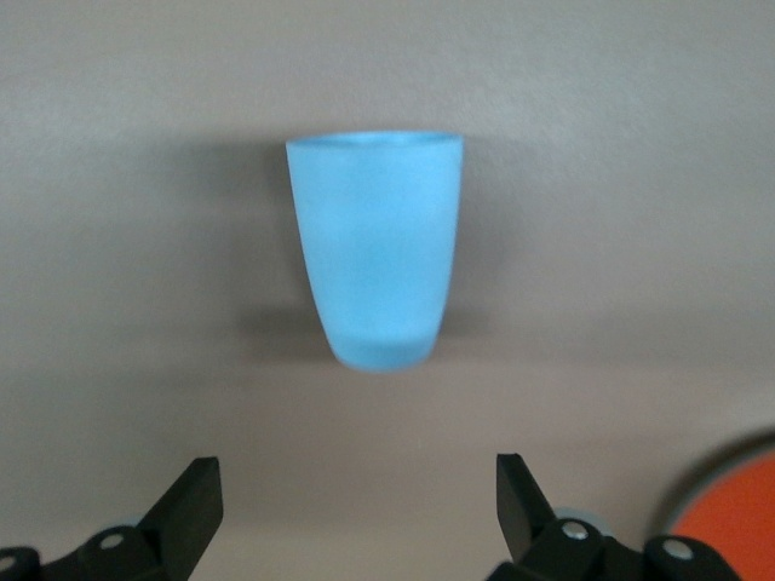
1. How far are the gripper fingertips from the orange can at [725, 510] (millimeters)? Reply in plain English.
230 millimeters away.
